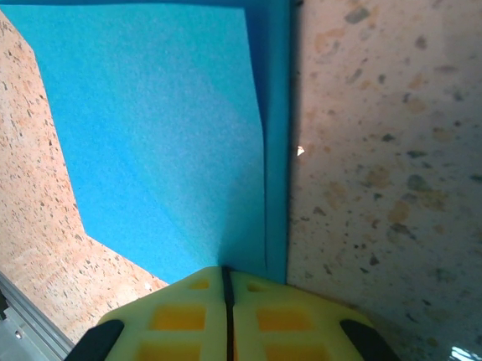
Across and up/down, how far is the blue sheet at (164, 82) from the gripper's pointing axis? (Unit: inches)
Left 0.6 inches; up 2.2 inches.
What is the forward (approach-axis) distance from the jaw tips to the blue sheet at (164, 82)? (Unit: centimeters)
0.6 centimeters.
